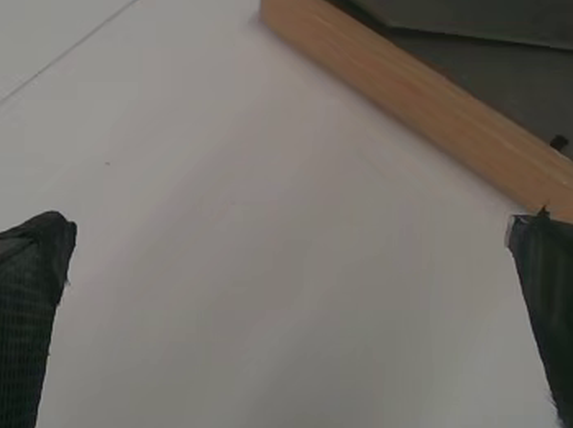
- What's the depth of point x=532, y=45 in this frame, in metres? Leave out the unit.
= 0.236
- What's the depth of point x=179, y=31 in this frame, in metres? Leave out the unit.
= 0.257
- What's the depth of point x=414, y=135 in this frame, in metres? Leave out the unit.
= 0.242
